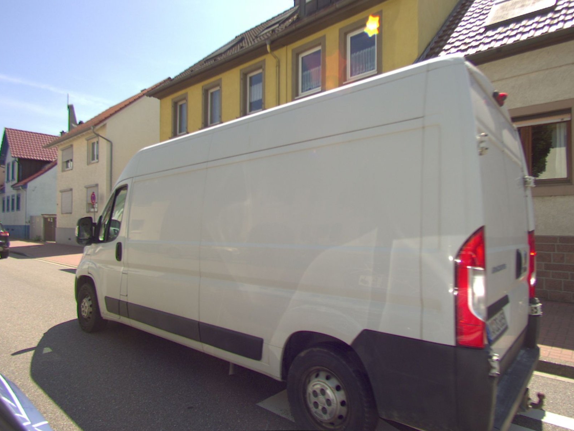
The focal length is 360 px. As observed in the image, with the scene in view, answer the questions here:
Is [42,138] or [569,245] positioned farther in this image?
[42,138]

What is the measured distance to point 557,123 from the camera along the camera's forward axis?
1578 mm

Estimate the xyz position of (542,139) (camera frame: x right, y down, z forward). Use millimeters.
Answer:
(1158, -333, 1595)

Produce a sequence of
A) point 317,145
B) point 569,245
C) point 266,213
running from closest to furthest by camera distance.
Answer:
1. point 569,245
2. point 317,145
3. point 266,213

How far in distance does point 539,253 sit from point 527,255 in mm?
45

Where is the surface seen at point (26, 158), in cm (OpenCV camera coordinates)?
(-2306, -494, 3220)

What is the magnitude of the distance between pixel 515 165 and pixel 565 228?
35 centimetres

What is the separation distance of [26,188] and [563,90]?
3627 cm

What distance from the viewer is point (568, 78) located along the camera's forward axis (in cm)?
156

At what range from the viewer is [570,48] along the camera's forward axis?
159cm

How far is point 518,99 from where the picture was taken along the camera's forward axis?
1.67 m

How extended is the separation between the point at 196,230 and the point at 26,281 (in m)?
8.91

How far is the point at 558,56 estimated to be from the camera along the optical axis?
1606 millimetres

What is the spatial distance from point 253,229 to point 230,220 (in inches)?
12.0

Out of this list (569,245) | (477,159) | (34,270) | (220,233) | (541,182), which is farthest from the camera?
(34,270)

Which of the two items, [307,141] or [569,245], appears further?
[307,141]

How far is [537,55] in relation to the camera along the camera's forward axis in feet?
5.49

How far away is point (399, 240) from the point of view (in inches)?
78.2

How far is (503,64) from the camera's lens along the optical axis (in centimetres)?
177

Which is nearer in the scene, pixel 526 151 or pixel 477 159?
pixel 526 151

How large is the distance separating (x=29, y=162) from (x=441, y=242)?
39310mm

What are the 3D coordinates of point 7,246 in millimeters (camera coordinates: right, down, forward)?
(-11768, 1272, 15370)

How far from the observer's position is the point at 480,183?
176 cm
